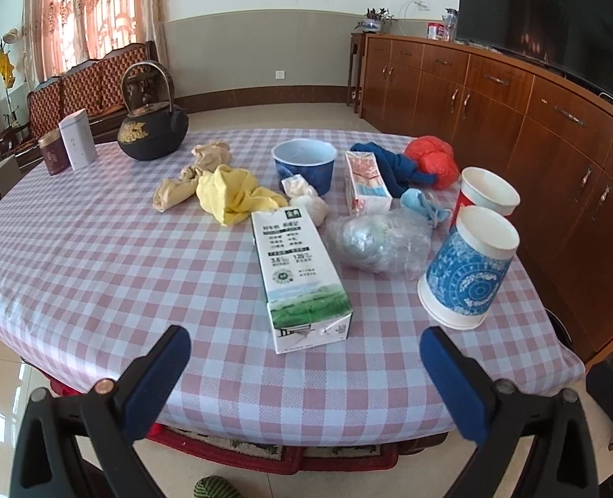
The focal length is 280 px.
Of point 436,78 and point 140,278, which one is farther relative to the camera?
point 436,78

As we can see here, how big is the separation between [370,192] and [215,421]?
24.0 cm

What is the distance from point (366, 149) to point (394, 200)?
0.074 meters

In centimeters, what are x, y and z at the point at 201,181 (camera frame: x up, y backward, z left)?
(7.8, -29.4, 12.2)

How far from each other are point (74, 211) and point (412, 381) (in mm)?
497

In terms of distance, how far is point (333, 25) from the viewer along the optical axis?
1.887m

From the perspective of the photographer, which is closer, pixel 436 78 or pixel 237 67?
pixel 436 78

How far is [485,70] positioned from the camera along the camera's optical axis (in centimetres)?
77.8

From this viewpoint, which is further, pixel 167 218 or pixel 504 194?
pixel 167 218

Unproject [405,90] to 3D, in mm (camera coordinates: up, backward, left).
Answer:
(978, -1403, -613)

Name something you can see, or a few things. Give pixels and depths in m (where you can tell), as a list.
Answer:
- green-and-white milk carton [300,276]: 0.191 m
- blue-patterned paper cup [472,267]: 0.166 m
- red-and-white carton [367,184]: 0.269 m
- crumpled clear plastic bag [378,242]
- pink-and-white checked tablecloth [87,258]: 0.248 m

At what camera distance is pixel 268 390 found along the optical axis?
0.542 feet

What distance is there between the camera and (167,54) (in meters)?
1.787

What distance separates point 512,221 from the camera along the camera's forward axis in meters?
0.861

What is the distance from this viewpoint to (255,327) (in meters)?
0.202

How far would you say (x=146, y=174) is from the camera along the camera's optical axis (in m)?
0.394

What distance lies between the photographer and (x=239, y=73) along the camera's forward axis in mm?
2100

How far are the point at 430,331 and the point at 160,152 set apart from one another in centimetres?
50.1
